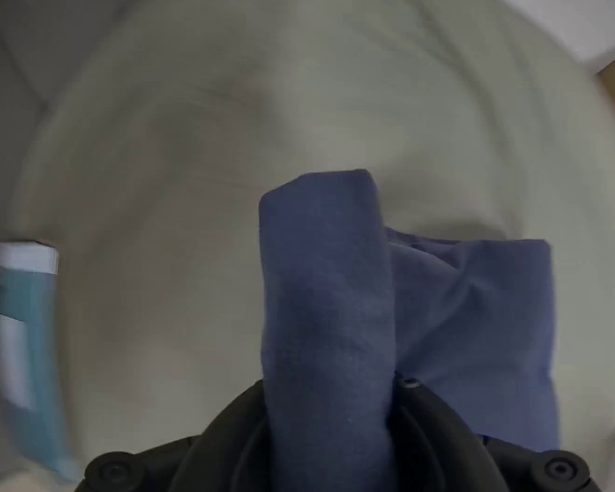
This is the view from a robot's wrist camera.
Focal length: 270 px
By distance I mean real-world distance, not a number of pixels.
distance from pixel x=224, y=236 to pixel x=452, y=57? ~292 mm
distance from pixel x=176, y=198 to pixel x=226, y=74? ~112 mm
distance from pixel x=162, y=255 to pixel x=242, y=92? ~128 mm
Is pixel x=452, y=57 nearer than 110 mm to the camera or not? nope
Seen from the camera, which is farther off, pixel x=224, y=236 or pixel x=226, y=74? pixel x=226, y=74
